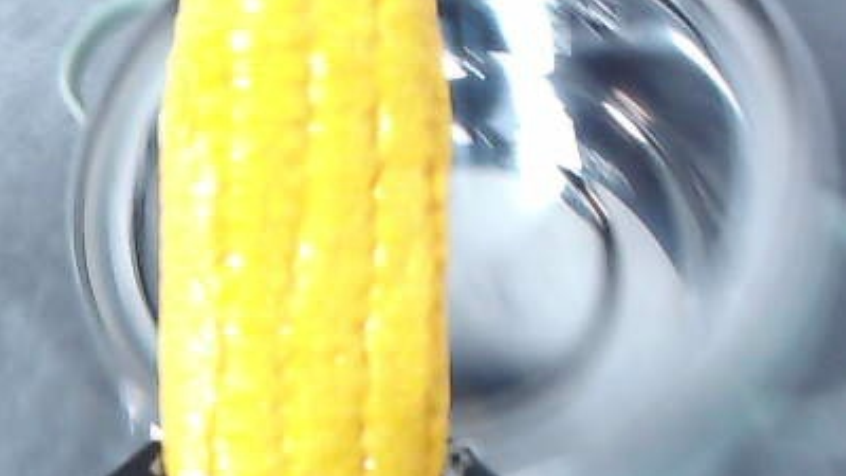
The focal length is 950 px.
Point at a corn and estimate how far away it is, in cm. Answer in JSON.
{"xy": [303, 261], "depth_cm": 10.8}
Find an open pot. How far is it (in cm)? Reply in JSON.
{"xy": [616, 199], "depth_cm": 38.3}
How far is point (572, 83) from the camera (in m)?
0.353
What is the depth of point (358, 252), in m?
0.109
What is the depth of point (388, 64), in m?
0.112
